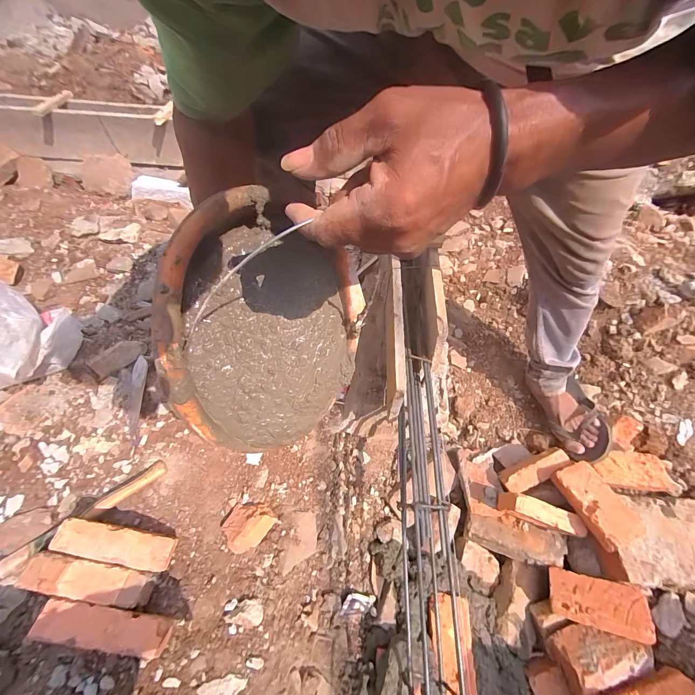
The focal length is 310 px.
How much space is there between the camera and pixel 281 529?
22.44 inches

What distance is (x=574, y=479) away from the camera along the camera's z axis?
2.198ft

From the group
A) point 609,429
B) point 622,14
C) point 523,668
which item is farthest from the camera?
point 609,429

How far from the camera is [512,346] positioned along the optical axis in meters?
0.879

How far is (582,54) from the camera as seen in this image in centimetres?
23.4

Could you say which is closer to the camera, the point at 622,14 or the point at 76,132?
the point at 622,14

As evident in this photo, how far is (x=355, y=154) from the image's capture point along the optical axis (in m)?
0.169

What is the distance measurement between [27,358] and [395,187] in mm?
679

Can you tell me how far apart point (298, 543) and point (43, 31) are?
2687 mm

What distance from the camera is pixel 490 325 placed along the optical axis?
0.895 m

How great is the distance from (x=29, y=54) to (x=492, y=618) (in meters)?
2.567

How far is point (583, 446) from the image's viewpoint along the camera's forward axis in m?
0.732

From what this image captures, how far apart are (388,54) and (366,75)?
1.40 inches

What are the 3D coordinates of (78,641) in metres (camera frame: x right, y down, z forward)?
(-0.333, 0.364, 0.386)

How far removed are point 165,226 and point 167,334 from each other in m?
0.805

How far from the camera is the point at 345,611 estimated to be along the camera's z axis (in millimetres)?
596

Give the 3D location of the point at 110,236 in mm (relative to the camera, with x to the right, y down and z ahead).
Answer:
(-600, -280, 790)

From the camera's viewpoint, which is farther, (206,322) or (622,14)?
(206,322)

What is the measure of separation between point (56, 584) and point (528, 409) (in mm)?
995

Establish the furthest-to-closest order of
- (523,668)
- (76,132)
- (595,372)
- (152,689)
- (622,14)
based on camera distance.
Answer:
(76,132)
(595,372)
(523,668)
(152,689)
(622,14)

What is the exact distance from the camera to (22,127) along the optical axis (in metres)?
1.045

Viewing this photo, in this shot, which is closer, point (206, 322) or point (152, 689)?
point (206, 322)

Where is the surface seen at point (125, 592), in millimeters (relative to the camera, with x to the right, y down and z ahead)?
(-304, 335, 427)
